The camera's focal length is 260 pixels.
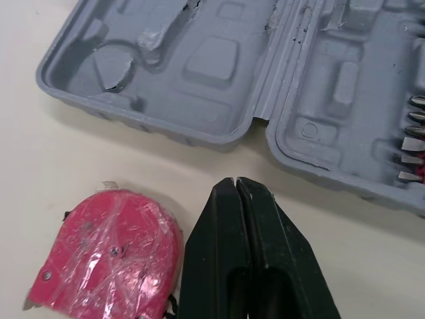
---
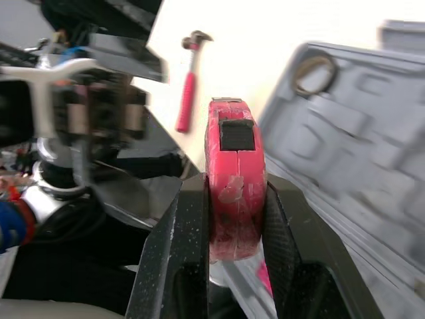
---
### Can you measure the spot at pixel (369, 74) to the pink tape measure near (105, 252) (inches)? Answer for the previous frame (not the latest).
6.1 in.

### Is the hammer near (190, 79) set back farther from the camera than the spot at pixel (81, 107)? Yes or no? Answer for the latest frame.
Yes.

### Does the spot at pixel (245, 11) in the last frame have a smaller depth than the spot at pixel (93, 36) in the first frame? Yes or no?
No.

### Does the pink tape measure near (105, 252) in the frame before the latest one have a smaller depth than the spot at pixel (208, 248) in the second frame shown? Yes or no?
No.

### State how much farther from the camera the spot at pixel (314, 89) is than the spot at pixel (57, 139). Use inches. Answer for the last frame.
2.1 in.

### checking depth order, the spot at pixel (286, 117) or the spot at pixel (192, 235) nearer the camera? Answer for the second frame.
The spot at pixel (192, 235).

